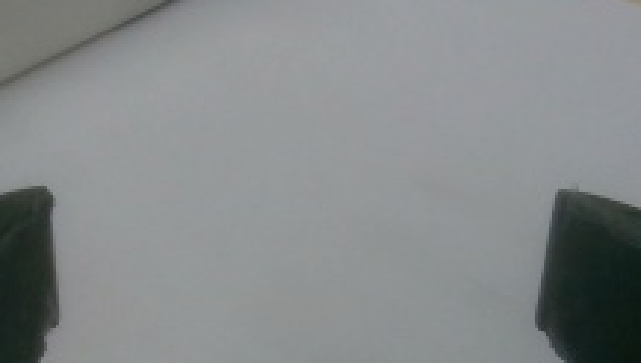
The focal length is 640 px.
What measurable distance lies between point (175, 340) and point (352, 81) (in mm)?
176

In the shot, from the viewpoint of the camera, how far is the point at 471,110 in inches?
12.75

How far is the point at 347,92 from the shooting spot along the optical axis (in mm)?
342

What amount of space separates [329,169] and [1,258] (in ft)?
0.754

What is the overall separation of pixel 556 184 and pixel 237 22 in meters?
0.221

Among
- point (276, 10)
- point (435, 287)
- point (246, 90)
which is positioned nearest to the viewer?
point (435, 287)

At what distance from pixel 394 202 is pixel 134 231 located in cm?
11.4

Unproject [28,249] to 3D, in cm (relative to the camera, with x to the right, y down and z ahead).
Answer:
(-3.9, 0.9, 8.2)

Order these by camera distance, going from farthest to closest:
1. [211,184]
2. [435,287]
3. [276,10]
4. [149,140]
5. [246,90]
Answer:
1. [276,10]
2. [246,90]
3. [149,140]
4. [211,184]
5. [435,287]

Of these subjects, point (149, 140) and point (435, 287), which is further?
point (149, 140)

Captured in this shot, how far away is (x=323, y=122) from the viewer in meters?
0.326

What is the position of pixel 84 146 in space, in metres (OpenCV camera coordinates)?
(-0.124, -0.019, 0.324)

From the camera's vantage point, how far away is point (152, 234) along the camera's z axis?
0.276 meters

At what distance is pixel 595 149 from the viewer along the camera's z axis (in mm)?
298

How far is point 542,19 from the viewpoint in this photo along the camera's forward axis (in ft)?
1.246

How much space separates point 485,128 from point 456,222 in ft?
0.211

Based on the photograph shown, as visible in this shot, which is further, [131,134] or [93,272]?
[131,134]

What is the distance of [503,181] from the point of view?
287 millimetres

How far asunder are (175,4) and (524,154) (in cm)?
25.4

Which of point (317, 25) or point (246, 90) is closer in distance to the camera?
point (246, 90)

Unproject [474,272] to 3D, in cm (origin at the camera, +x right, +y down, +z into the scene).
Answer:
(5.7, 3.5, 25.2)

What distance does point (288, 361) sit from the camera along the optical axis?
228 mm

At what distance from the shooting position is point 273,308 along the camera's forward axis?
0.245 m
